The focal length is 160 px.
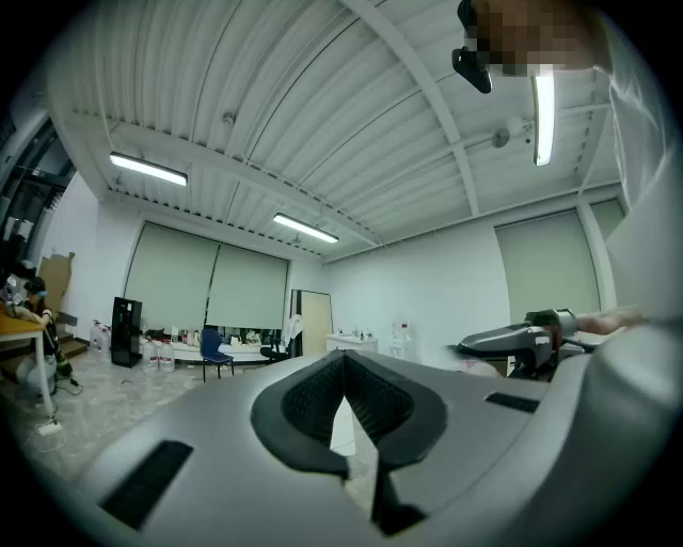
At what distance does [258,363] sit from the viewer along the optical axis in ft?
10.503

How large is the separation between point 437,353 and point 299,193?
3.408 meters

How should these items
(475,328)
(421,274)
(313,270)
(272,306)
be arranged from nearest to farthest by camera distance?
1. (475,328)
2. (421,274)
3. (272,306)
4. (313,270)

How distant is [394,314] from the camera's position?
3.116m

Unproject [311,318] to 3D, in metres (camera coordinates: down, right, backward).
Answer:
(1.167, -0.790, -3.929)

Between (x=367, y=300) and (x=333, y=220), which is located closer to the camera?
(x=333, y=220)

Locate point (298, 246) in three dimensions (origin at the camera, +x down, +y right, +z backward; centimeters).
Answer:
(-73.3, -122.3, -433.9)

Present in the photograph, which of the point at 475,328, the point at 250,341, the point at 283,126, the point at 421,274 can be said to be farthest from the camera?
the point at 250,341

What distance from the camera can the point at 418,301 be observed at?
2.831 meters

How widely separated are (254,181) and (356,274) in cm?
298.8

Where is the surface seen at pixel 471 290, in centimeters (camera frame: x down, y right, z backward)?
(28.5, 210.7, -222.2)

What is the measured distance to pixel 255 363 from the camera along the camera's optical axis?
3151mm

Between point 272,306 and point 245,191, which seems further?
point 272,306

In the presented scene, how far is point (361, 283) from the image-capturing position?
3.888 metres

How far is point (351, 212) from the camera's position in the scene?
2.757 m

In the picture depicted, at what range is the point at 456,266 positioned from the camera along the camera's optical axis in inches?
97.15

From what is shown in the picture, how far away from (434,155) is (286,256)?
3902 millimetres

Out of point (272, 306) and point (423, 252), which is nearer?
point (423, 252)

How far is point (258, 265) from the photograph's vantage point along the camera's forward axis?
387.1 centimetres

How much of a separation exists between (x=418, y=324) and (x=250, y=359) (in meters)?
3.657

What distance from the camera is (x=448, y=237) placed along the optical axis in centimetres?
263.7

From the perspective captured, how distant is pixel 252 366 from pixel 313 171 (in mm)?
3978

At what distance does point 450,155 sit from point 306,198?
6.664 ft
